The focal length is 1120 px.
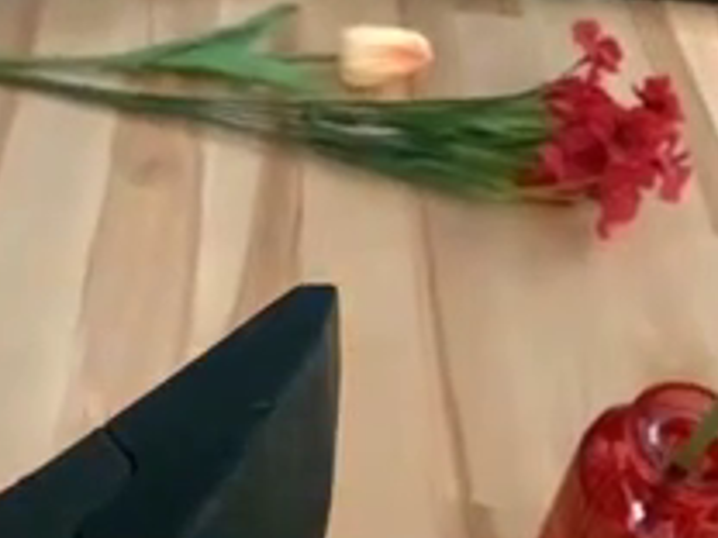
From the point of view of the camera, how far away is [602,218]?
502 millimetres

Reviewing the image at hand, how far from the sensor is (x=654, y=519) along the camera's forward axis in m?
0.28

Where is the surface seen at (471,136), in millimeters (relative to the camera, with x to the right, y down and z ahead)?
(54, -64, 524)

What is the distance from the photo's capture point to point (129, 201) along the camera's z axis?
1.621 feet

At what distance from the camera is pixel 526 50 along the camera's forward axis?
60.4cm

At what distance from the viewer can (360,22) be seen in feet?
1.97

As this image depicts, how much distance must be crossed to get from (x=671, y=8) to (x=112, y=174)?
0.36 metres

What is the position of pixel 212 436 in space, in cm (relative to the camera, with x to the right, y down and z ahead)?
(-0.9, 1.1, 7.5)

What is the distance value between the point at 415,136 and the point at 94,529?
18.60 inches

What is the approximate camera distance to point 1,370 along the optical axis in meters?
0.43

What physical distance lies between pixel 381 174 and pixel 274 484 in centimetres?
45.1

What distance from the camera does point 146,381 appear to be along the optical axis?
433mm

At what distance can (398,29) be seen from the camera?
558 mm

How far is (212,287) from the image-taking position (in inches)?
18.36

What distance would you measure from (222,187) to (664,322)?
8.03 inches

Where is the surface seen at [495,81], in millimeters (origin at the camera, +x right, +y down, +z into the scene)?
(73, -100, 581)

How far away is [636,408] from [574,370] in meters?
0.17
